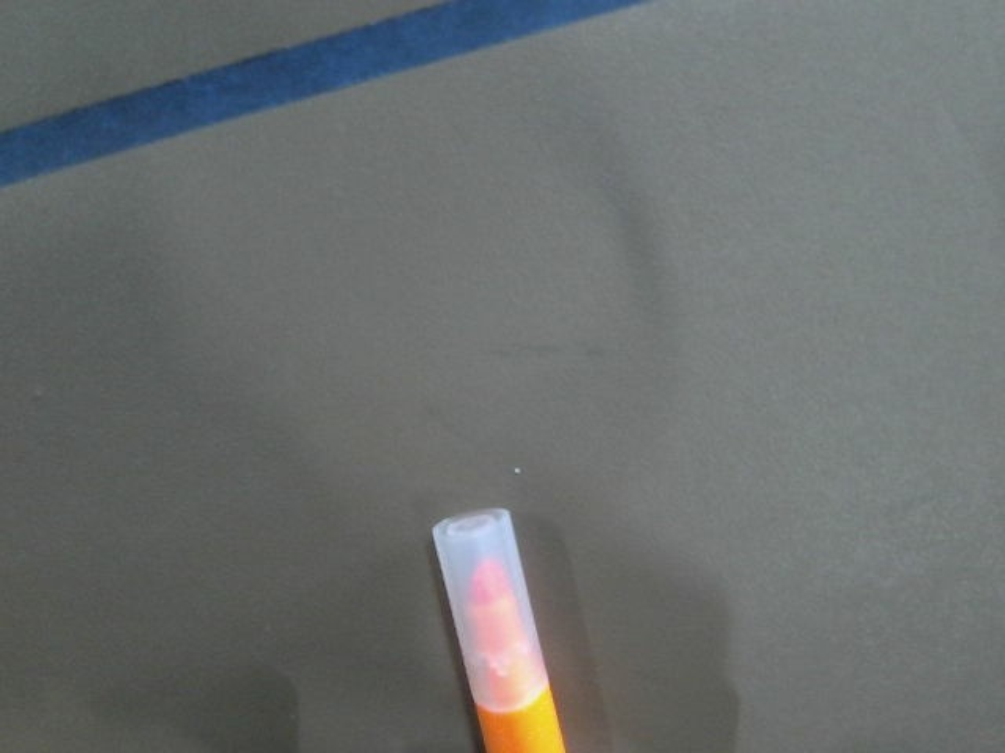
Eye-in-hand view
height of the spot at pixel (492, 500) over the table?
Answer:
0 inches.
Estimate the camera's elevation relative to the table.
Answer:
6 inches.
